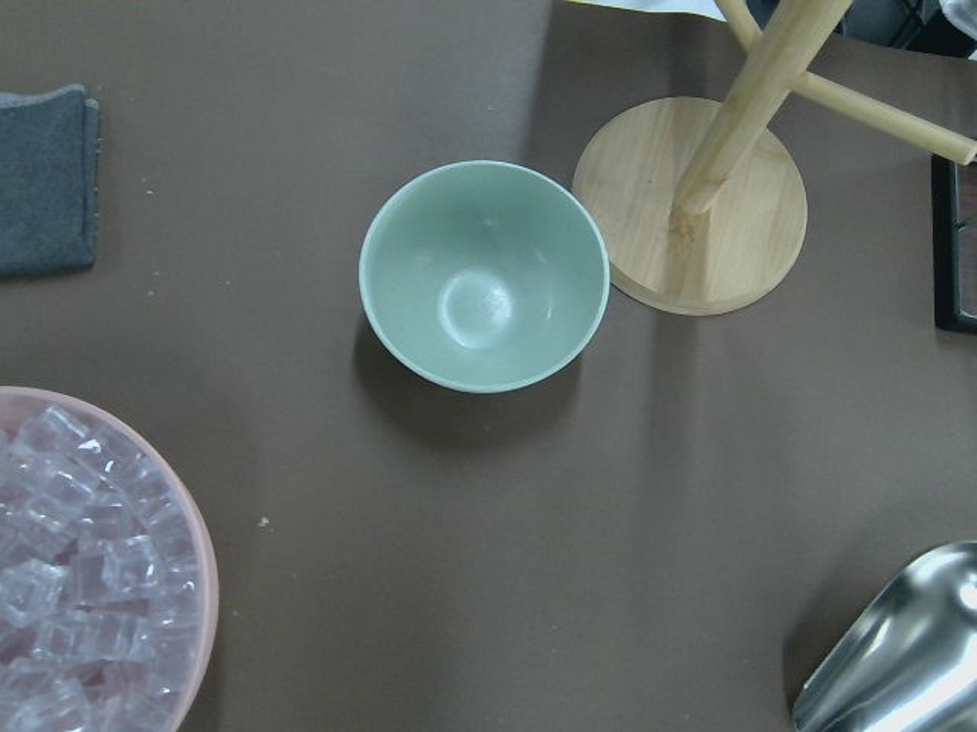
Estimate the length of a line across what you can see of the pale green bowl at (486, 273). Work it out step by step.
Physical size: about 13.3 cm
Opposite edges: (359, 276), (608, 276)
Size in the image = 608 - 359 = 249 px
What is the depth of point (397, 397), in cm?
41.5
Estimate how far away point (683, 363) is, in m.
0.428
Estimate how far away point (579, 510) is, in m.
0.401
